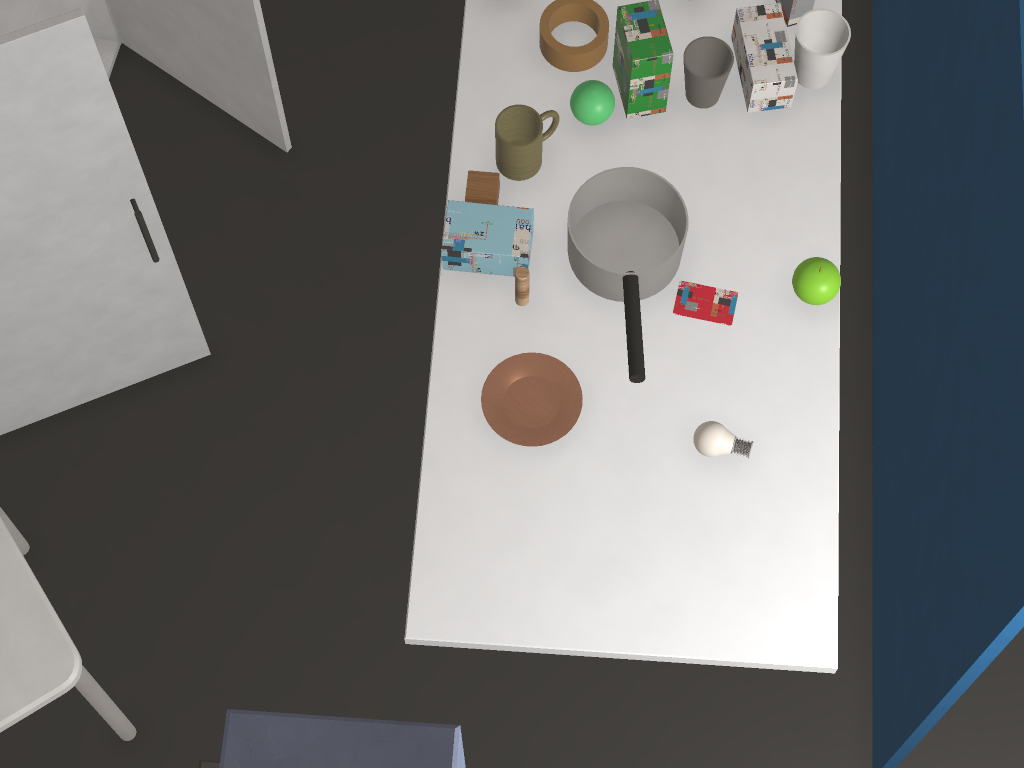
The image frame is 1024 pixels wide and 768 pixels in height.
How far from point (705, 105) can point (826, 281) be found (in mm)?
353

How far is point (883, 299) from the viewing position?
3.33 m

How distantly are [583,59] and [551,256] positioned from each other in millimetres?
317

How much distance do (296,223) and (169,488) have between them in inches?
21.74

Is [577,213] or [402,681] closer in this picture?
[577,213]

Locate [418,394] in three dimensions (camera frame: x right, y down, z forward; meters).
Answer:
(-0.165, 0.019, 3.390)

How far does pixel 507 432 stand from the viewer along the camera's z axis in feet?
8.71

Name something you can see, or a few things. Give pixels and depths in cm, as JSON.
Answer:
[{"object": "card", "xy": [705, 303], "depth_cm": 274.3}, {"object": "plate", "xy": [531, 399], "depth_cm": 268.4}]

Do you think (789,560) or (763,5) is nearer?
(789,560)

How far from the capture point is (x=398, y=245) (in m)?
3.50

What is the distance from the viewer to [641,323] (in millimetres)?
2624

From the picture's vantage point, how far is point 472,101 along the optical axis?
2.87 metres

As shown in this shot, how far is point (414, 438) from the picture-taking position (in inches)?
132.20

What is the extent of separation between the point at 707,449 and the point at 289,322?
108.0 centimetres

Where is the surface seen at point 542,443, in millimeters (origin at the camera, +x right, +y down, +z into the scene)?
(42, 82, 2646)

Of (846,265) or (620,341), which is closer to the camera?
(620,341)

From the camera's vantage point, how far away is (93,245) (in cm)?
292.6

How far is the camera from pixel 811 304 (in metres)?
2.72
